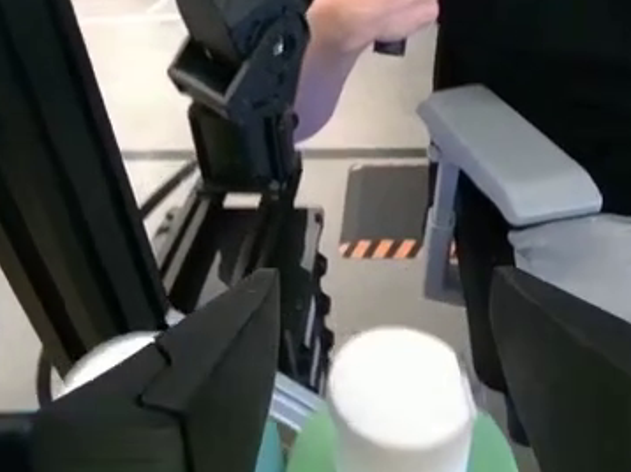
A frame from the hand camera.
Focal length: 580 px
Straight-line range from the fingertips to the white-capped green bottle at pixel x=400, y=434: 1 inch.
